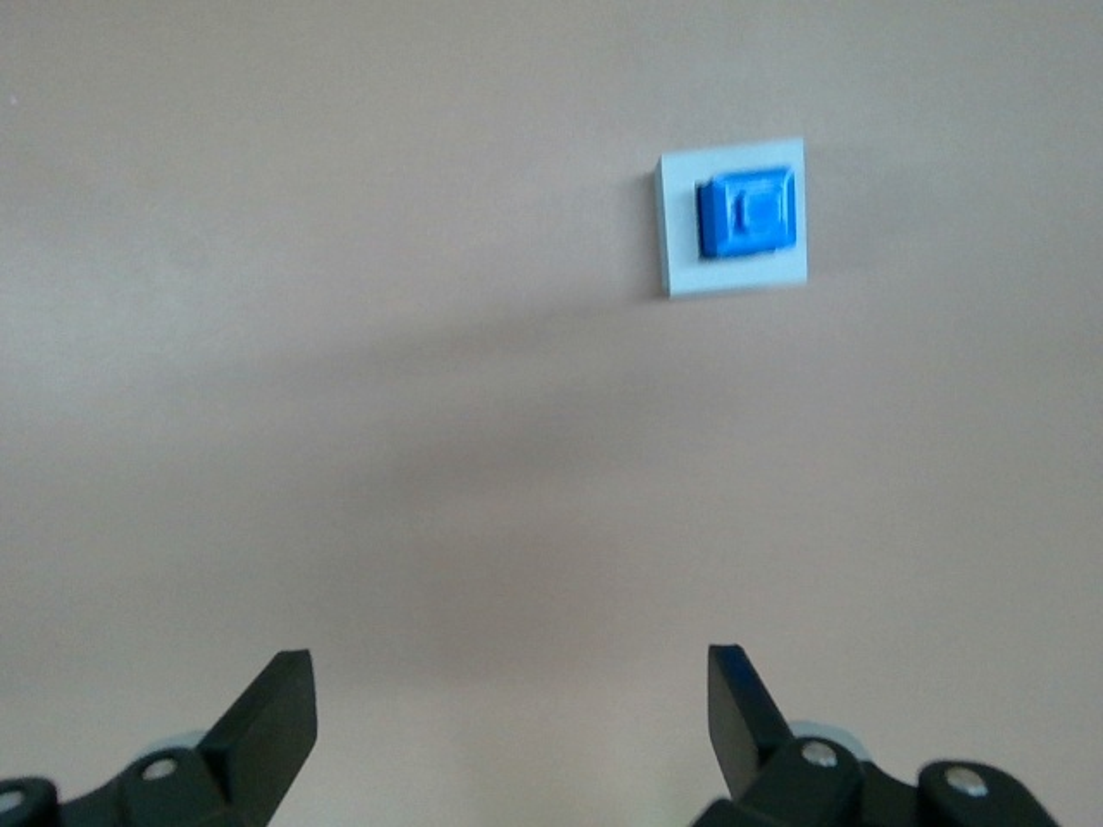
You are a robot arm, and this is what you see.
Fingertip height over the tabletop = 398 mm
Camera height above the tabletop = 538 mm
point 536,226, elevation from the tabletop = 0 mm
